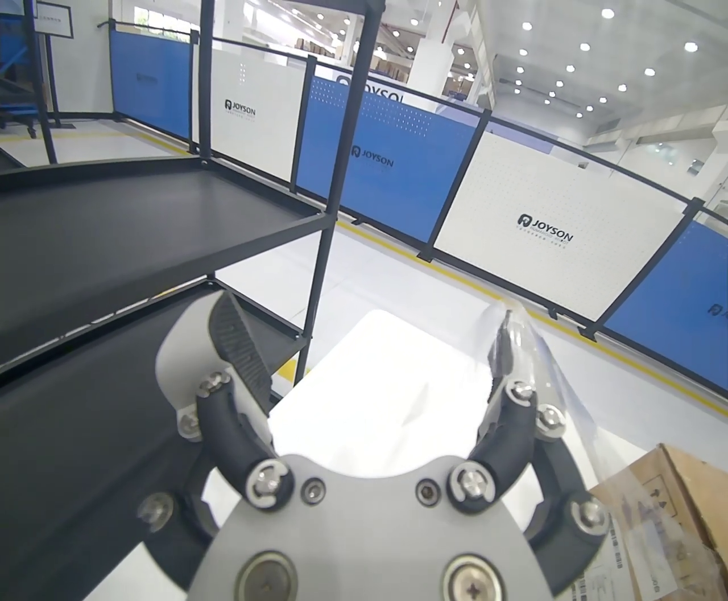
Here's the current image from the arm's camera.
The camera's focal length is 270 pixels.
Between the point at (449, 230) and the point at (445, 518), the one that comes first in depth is the point at (445, 518).
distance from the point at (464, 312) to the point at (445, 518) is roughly 198 cm
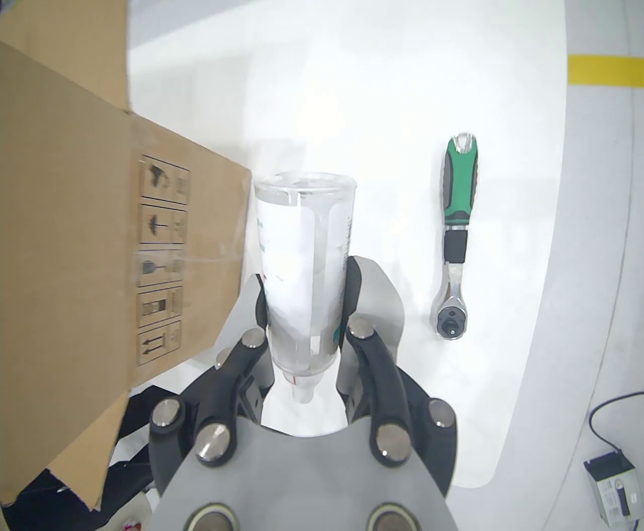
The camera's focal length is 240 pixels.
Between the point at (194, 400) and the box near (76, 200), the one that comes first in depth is the point at (194, 400).
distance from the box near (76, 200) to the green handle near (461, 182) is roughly 30 cm
